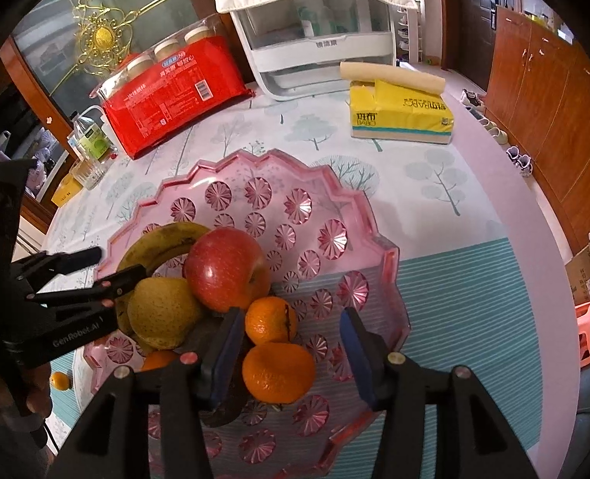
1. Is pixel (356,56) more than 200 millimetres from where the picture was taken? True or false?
True.
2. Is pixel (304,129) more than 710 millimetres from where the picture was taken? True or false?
False.
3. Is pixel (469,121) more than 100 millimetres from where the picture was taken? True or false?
True.
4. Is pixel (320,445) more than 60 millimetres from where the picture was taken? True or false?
True.
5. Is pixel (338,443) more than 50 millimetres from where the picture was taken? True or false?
True.
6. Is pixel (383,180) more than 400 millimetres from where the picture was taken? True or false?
False.
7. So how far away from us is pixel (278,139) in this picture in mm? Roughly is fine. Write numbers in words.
Three hundred eighteen millimetres.
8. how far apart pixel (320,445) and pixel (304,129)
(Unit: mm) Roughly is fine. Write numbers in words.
Three hundred fifty-three millimetres.
